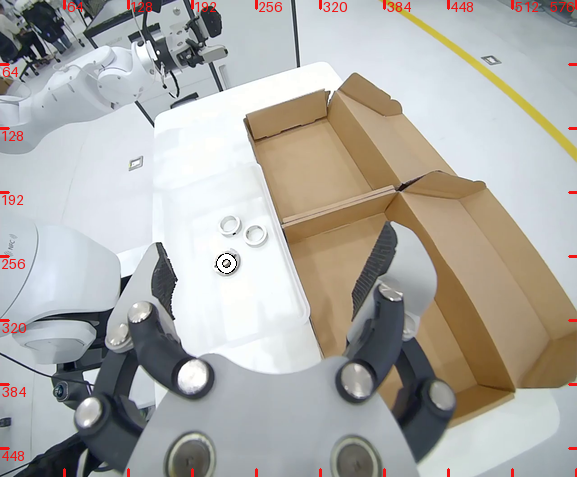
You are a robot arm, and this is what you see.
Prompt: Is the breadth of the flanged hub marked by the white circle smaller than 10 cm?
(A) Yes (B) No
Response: A

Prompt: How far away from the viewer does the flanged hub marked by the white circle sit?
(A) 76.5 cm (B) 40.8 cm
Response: B

